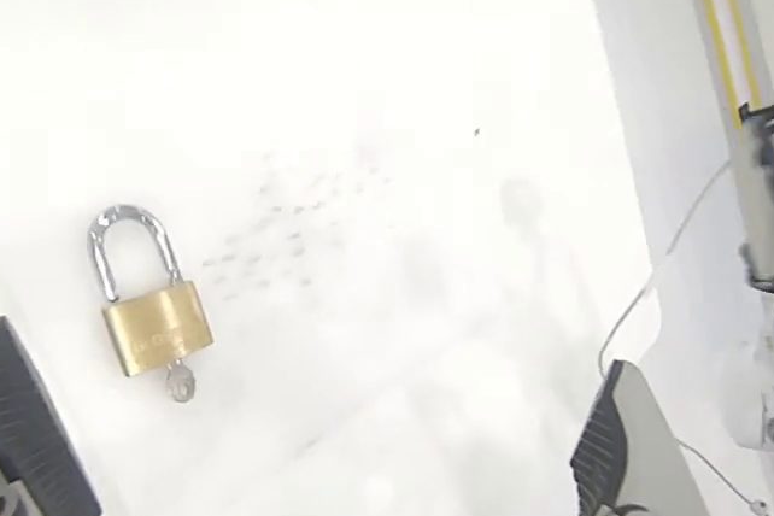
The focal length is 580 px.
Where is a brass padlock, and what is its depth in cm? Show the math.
Pixel: (156, 329)
Opposite edges: (116, 205), (184, 402)
Apparent span = √((184 − 116)² + (402 − 205)²) = 208 px
Actual span ≈ 9.9 cm
Distance = focal length × actual span / apparent span = 580 × 9.9 / 208 = 27.6 cm
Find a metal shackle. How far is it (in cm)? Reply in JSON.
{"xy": [112, 215], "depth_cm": 26.2}
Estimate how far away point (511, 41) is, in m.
0.454
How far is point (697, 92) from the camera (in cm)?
238.7
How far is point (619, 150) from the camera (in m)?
0.562
